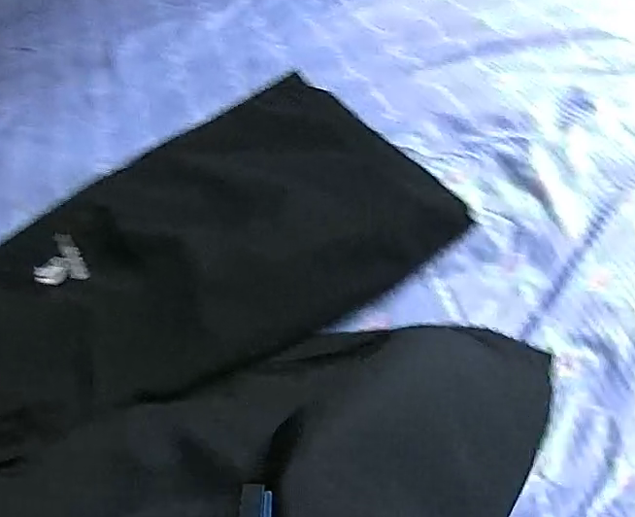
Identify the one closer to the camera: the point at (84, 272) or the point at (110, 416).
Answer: The point at (110, 416).
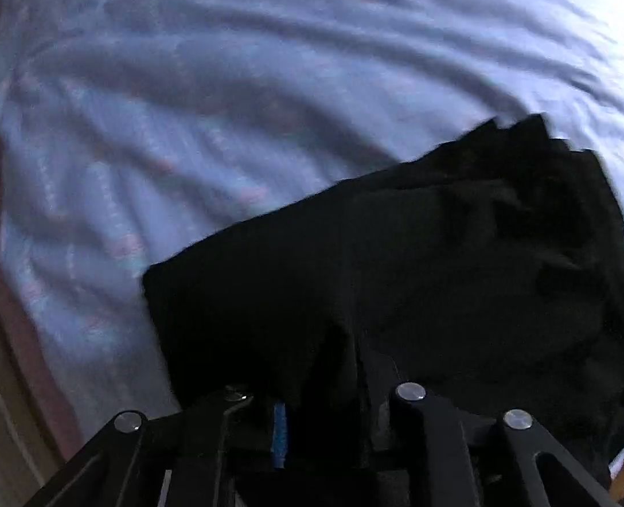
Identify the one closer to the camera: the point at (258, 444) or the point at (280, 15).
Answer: The point at (258, 444).
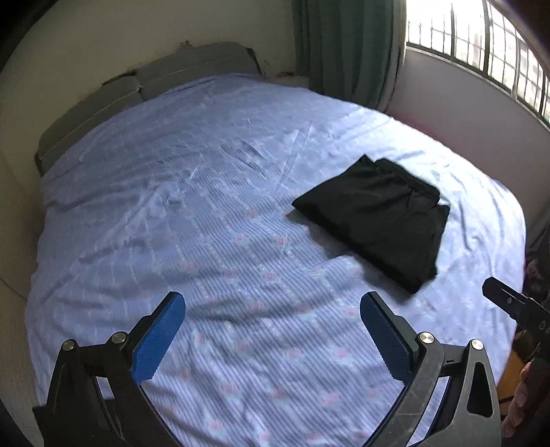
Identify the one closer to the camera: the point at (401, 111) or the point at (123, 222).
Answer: The point at (123, 222).
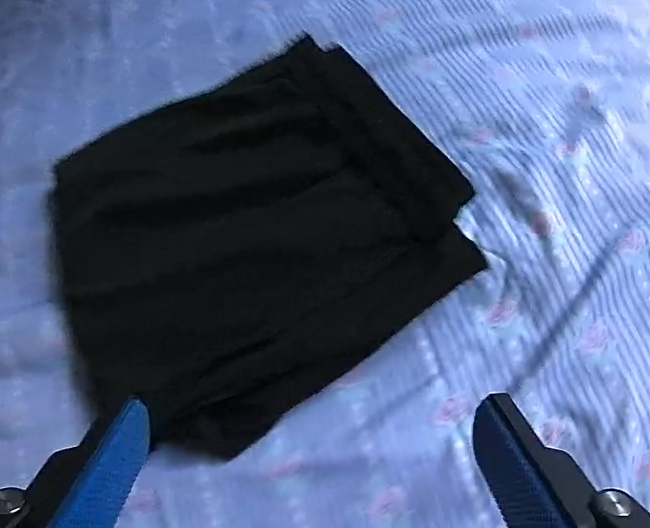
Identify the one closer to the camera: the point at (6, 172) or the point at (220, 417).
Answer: The point at (220, 417).
